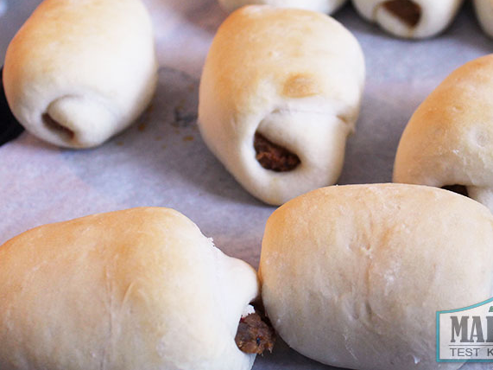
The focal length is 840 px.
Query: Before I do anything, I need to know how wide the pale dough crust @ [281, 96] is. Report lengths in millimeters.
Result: 59 mm.
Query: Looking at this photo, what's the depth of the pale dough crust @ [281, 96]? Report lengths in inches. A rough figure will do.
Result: 12 in.
